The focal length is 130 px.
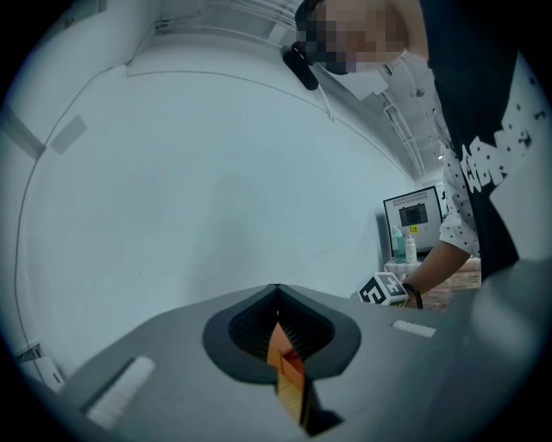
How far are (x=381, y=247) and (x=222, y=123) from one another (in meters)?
1.425

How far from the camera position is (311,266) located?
566mm

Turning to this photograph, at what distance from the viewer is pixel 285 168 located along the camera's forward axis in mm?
614

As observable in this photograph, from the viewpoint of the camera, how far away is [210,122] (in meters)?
0.482

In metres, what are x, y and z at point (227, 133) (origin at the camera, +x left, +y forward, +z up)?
(0.222, 0.512, 0.400)

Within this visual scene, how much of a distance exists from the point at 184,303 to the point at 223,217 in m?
0.323

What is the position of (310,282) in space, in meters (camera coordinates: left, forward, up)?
(-0.155, 0.545, -0.281)

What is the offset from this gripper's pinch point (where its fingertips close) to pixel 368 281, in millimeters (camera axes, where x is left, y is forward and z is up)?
(-170, 95, -64)

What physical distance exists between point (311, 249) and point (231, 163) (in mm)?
517

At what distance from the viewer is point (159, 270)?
0.317 metres

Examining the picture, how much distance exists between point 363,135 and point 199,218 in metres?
2.073

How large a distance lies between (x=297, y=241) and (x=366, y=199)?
2.640 feet

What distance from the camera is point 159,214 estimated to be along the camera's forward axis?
0.349 m

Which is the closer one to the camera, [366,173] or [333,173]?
[333,173]

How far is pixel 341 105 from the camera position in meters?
1.330

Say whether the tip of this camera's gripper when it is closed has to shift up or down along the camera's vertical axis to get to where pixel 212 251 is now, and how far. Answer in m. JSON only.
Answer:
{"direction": "down", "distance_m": 0.052}

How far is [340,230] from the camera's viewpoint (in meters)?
0.703

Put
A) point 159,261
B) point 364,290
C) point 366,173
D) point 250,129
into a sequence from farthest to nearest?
point 366,173 > point 250,129 > point 159,261 > point 364,290

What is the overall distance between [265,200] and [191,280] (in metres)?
0.401

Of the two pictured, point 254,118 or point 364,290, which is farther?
point 254,118

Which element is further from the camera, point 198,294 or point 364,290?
point 198,294

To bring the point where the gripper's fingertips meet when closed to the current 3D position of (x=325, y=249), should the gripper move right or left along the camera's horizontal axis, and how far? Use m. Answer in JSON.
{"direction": "right", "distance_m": 0.243}

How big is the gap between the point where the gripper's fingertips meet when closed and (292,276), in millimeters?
449

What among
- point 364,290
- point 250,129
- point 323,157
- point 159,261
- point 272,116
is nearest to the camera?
point 364,290

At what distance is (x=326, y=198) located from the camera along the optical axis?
70.0 cm

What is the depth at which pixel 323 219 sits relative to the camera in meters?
0.654

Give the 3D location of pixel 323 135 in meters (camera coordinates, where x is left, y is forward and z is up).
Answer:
(-0.356, 0.847, 0.644)
